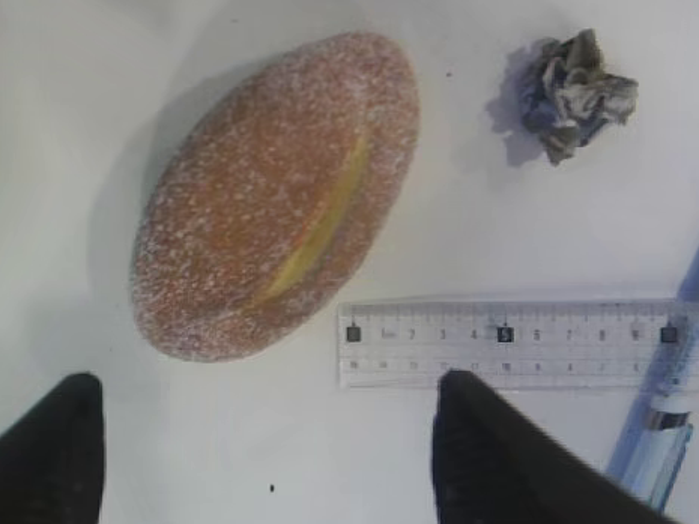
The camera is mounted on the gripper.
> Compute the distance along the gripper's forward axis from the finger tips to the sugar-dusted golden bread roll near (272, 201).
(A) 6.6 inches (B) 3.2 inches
B
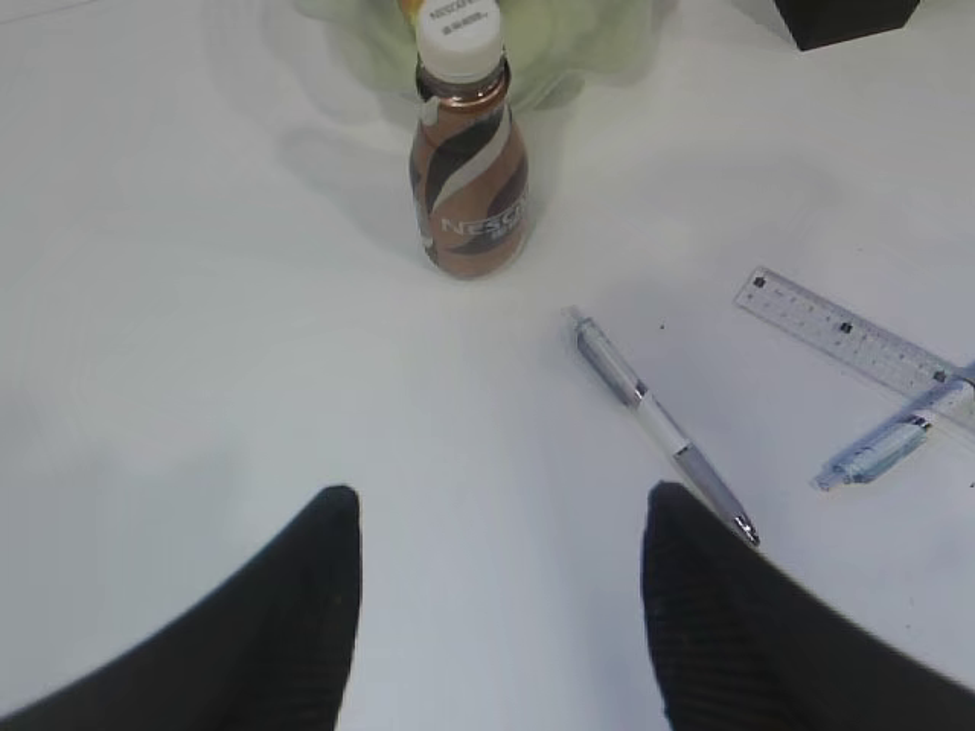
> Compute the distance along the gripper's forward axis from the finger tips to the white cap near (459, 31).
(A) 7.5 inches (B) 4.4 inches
A
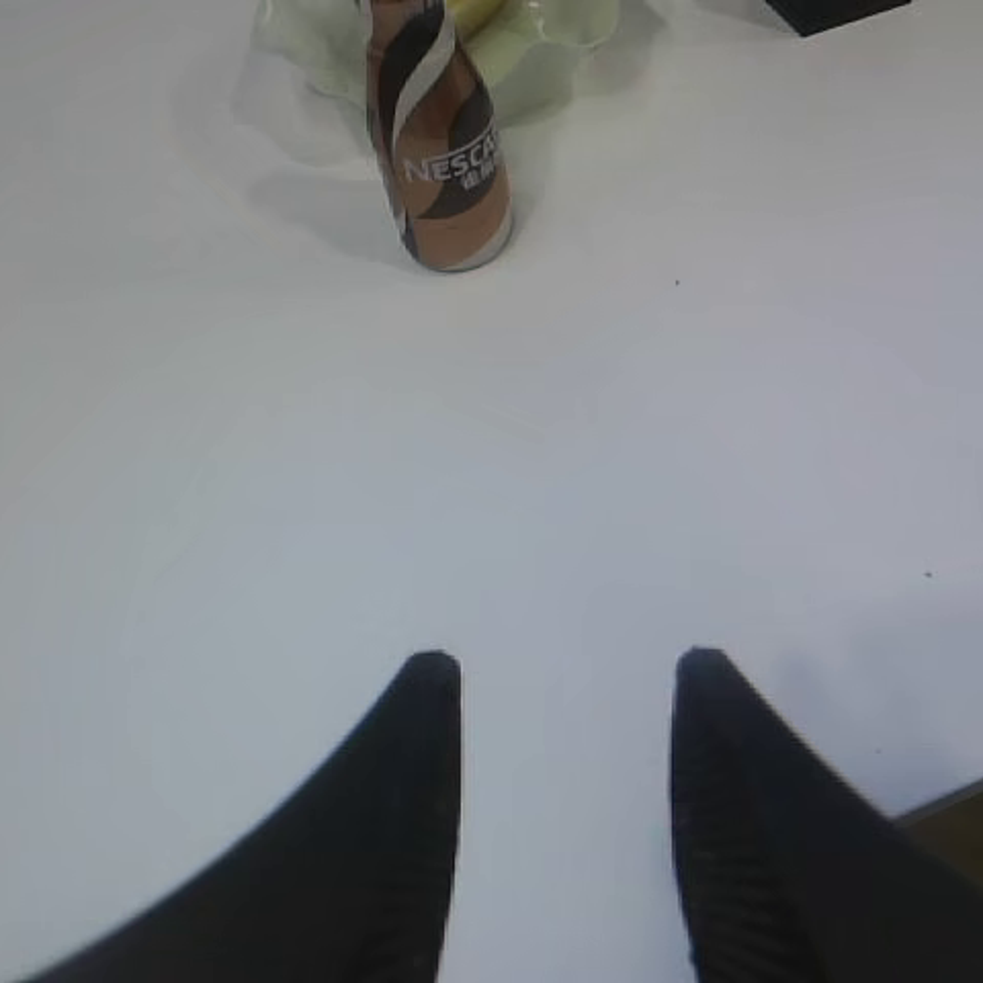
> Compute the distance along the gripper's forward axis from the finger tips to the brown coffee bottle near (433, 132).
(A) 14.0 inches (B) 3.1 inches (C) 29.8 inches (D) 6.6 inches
A
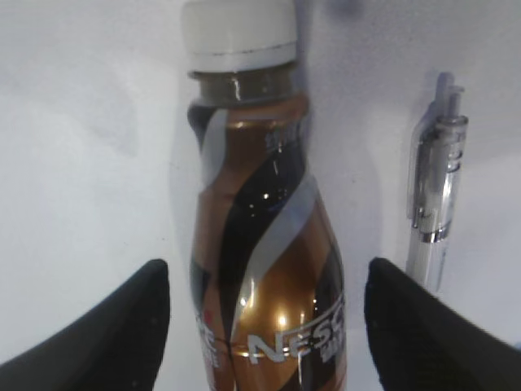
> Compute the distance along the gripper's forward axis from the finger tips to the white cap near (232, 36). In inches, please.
0.4 inches
